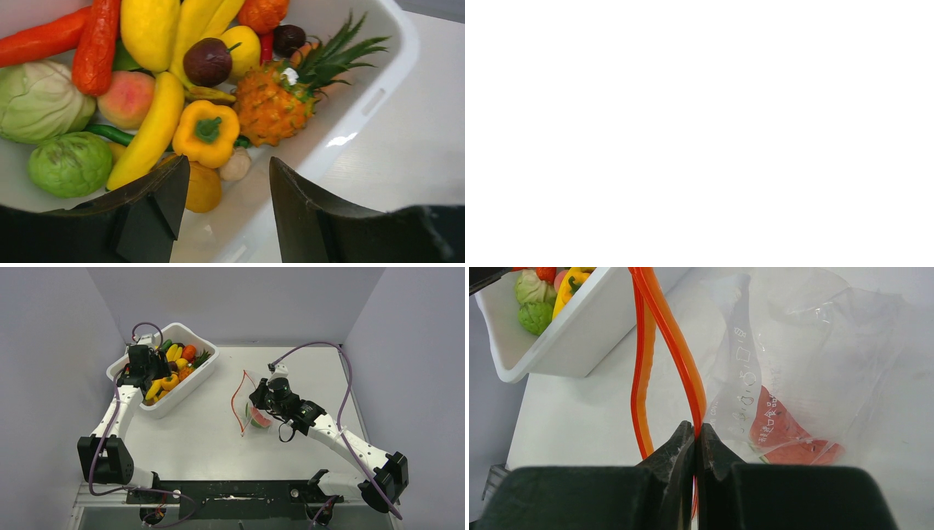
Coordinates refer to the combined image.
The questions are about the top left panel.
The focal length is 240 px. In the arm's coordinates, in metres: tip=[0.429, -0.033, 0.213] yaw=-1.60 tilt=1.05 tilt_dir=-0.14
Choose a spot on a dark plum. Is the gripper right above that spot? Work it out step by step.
Dark plum: at (207, 61)
Spot straight below the gripper: (213, 164)
Offset right in the picture ≈ -0.009 m
Offset up in the picture ≈ 0.113 m
Picture right, in the arm's axes = (cos(yaw), sin(yaw)) = (cos(-1.60), sin(-1.60)) = (-0.029, -1.000)
Picture up, in the arm's axes = (-sin(yaw), cos(yaw)) = (1.000, -0.029)
Move = offset right × picture right + offset up × picture up = -0.009 × (-0.029, -1.000) + 0.113 × (1.000, -0.029) = (0.113, 0.006) m
Target = tip + move = (0.429, -0.033) + (0.113, 0.006) = (0.542, -0.027) m
Length of the move = √(0.113² + 0.006²) = 0.113 m
Lined up (within 0.02 m)? 0.113 ≥ 0.02, so no
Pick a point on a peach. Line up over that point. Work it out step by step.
Peach: at (127, 98)
Spot straight below the gripper: (213, 164)
Offset right in the picture ≈ -0.097 m
Offset up in the picture ≈ 0.073 m
Picture right, in the arm's axes = (cos(yaw), sin(yaw)) = (cos(-1.60), sin(-1.60)) = (-0.029, -1.000)
Picture up, in the arm's axes = (-sin(yaw), cos(yaw)) = (1.000, -0.029)
Move = offset right × picture right + offset up × picture up = -0.097 × (-0.029, -1.000) + 0.073 × (1.000, -0.029) = (0.076, 0.095) m
Target = tip + move = (0.429, -0.033) + (0.076, 0.095) = (0.505, 0.062) m
Length of the move = √(0.076² + 0.095²) = 0.122 m
Lined up to begin with (within 0.02 m)? 0.122 ≥ 0.02, so no
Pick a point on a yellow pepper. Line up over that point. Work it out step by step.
Yellow pepper: at (205, 131)
Spot straight below the gripper: (213, 164)
Offset right in the picture ≈ -0.009 m
Offset up in the picture ≈ 0.034 m
Picture right, in the arm's axes = (cos(yaw), sin(yaw)) = (cos(-1.60), sin(-1.60)) = (-0.029, -1.000)
Picture up, in the arm's axes = (-sin(yaw), cos(yaw)) = (1.000, -0.029)
Move = offset right × picture right + offset up × picture up = -0.009 × (-0.029, -1.000) + 0.034 × (1.000, -0.029) = (0.034, 0.008) m
Target = tip + move = (0.429, -0.033) + (0.034, 0.008) = (0.463, -0.025) m
Length of the move = √(0.034² + 0.008²) = 0.035 m
Lined up to begin with (within 0.02 m)? 0.035 ≥ 0.02, so no
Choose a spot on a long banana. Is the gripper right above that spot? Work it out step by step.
Long banana: at (151, 129)
Spot straight below the gripper: (213, 164)
Offset right in the picture ≈ -0.066 m
Offset up in the picture ≈ 0.037 m
Picture right, in the arm's axes = (cos(yaw), sin(yaw)) = (cos(-1.60), sin(-1.60)) = (-0.029, -1.000)
Picture up, in the arm's axes = (-sin(yaw), cos(yaw)) = (1.000, -0.029)
Move = offset right × picture right + offset up × picture up = -0.066 × (-0.029, -1.000) + 0.037 × (1.000, -0.029) = (0.039, 0.065) m
Target = tip + move = (0.429, -0.033) + (0.039, 0.065) = (0.468, 0.032) m
Length of the move = √(0.039² + 0.065²) = 0.076 m
Lined up (within 0.02 m)? 0.076 ≥ 0.02, so no
